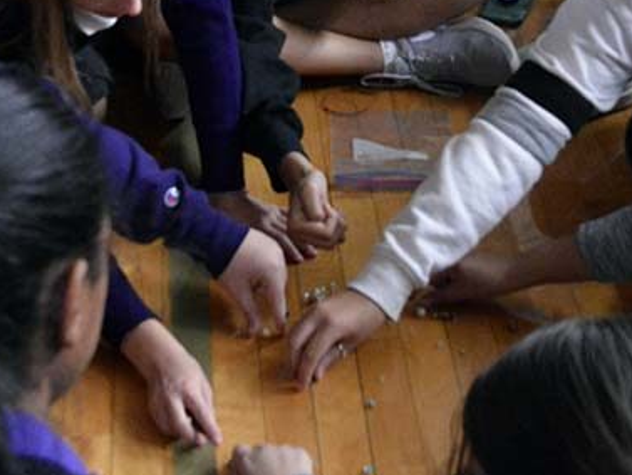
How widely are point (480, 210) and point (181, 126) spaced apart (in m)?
0.55

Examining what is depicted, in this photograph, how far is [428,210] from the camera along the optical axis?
62.8 inches

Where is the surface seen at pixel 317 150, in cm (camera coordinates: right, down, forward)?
(0, -13, 196)

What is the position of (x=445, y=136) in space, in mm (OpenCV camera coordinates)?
(189, -147, 1993)

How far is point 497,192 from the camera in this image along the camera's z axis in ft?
5.31

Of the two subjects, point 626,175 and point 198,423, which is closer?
point 198,423

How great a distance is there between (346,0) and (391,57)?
11 centimetres

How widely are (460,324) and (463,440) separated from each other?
26.6 inches

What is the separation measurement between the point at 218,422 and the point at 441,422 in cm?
25

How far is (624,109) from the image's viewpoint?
6.73 ft

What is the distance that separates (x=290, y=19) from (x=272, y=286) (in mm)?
613

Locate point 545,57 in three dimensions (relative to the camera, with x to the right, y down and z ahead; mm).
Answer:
(282, -220, 1664)

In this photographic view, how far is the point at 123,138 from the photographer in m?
1.59

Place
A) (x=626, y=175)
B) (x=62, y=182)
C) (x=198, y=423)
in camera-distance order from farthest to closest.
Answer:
1. (x=626, y=175)
2. (x=198, y=423)
3. (x=62, y=182)

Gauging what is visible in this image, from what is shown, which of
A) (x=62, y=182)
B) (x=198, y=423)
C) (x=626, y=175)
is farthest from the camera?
(x=626, y=175)

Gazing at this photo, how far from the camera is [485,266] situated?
1679mm

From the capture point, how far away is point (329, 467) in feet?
4.95

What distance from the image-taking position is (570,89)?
5.41ft

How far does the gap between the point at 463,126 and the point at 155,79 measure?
459 mm

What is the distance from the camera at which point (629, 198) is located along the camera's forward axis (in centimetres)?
190

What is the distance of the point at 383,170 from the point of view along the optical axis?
1.92 metres

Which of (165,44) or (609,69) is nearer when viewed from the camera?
(609,69)

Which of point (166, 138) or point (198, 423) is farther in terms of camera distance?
point (166, 138)
